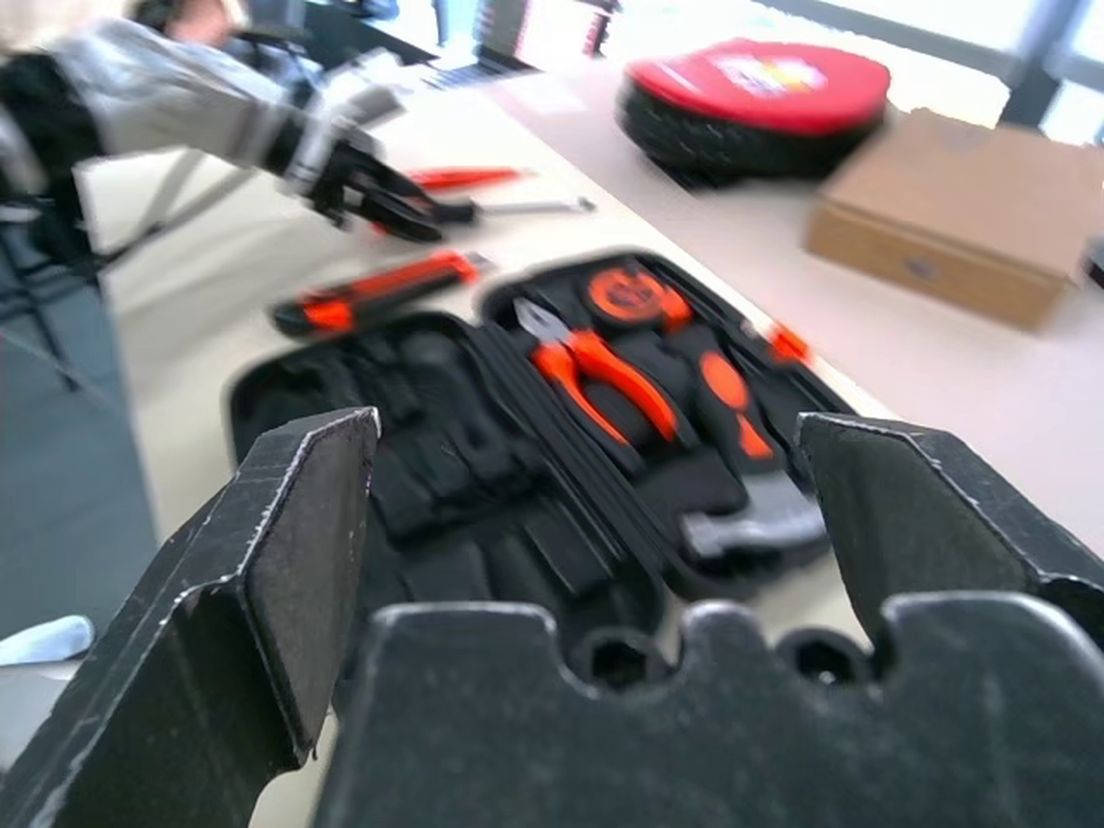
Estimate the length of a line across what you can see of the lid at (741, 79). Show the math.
Actual span ≈ 21.4 cm
Edge pixels: (636, 63), (885, 101)
Apparent span = √((885 - 636)² + (101 - 63)²) = 252 px
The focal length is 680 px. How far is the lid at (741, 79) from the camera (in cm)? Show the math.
Distance from the camera = focal length · actual span / apparent span = 680 · 21.4 / 252 = 57.7 cm
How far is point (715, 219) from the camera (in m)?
0.551
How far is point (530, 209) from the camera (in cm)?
55.9
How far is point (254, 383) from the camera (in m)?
0.373
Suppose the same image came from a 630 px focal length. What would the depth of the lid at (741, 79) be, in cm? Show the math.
Distance from the camera = focal length · actual span / apparent span = 630 · 21.4 / 252 = 53.5 cm
